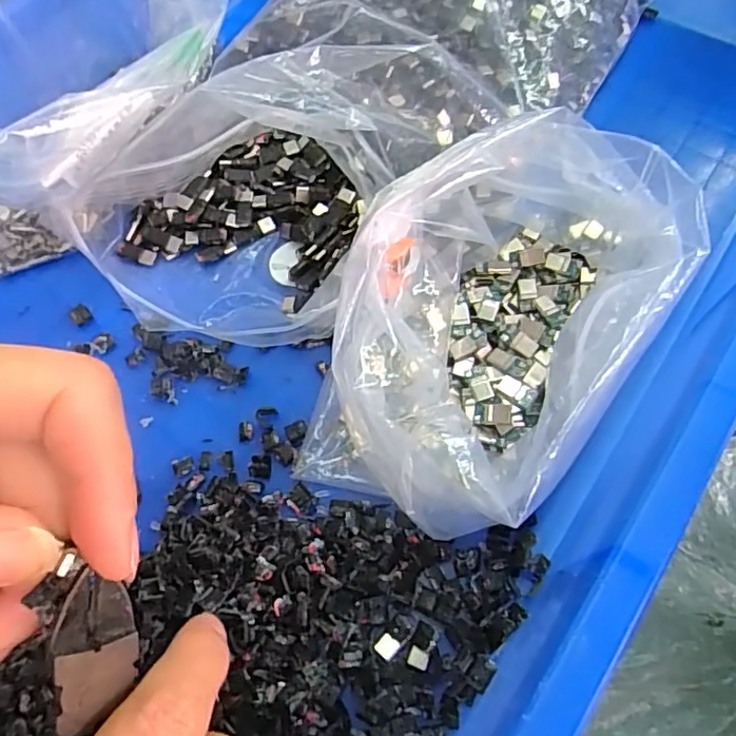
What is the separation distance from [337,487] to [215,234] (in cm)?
14.5

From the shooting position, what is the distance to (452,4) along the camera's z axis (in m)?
0.327

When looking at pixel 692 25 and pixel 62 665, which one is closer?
pixel 62 665

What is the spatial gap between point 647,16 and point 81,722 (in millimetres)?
437

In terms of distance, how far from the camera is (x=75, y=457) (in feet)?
0.417

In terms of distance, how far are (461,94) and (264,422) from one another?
0.193m

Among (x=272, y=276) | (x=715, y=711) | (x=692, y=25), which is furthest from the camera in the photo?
(x=692, y=25)

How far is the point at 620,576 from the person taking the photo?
165 mm

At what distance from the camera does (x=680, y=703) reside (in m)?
0.213

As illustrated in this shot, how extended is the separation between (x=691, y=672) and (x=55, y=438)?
0.219 meters

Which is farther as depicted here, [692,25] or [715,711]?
[692,25]

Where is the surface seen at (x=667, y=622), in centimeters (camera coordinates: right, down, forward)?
(10.7, 9.1, 21.7)

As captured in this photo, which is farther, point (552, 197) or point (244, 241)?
point (244, 241)

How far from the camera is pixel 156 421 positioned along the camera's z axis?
27.0 centimetres

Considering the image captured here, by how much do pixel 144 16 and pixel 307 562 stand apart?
0.288 metres

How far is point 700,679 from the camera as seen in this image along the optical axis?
21.4 cm

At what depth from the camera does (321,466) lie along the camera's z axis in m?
0.251

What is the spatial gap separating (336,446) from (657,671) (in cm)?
14.2

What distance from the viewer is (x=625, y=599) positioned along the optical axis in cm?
16.2

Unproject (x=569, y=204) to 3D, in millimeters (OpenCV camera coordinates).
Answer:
(88, -72, 266)

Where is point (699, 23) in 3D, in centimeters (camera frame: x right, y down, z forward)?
(19.5, -20.2, 35.8)

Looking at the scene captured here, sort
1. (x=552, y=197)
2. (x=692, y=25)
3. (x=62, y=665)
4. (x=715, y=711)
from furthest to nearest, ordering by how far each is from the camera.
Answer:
(x=692, y=25)
(x=552, y=197)
(x=715, y=711)
(x=62, y=665)

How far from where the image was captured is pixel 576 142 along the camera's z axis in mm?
236
